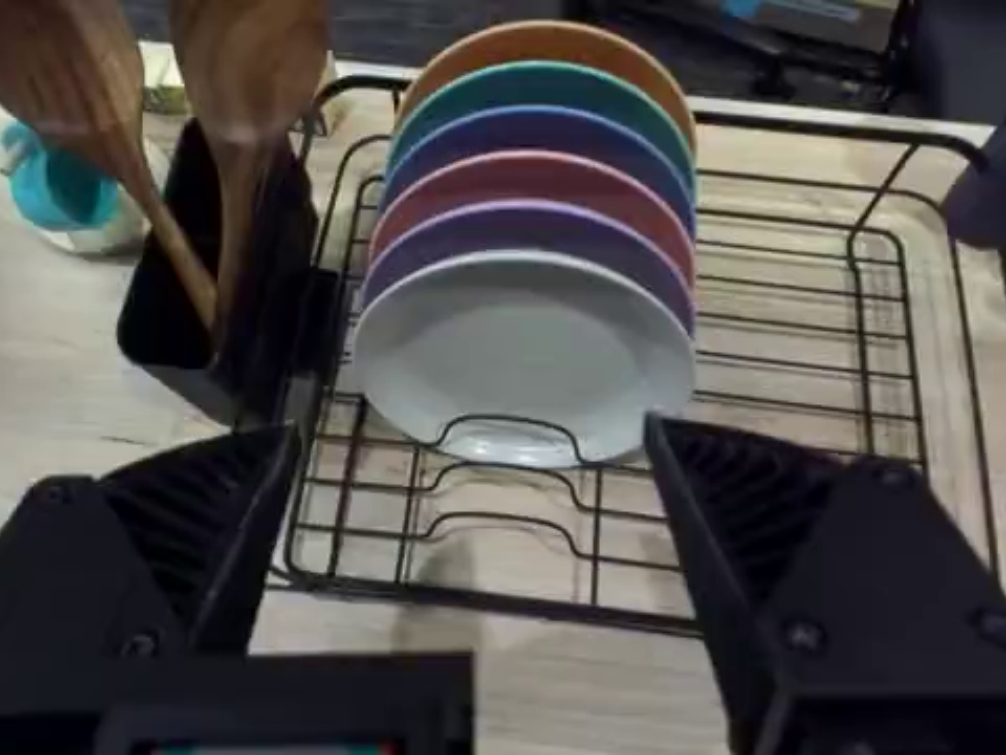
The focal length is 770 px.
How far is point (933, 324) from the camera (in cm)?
50.5
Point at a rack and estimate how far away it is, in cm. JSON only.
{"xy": [860, 363], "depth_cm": 49.1}
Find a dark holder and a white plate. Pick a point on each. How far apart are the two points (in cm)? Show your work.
Dark holder: at (227, 376), depth ≈ 37.2 cm
White plate: at (520, 334), depth ≈ 39.2 cm
Offset in the image plane ≈ 14.5 cm
Depth offset = 39.2 − 37.2 = 2.0 cm
Straight-line distance = √(offset in the image plane² + depth offset²) = √(14.5² + 2.0²) = 14.6 cm
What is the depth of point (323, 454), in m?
0.466
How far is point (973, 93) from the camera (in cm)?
111.7
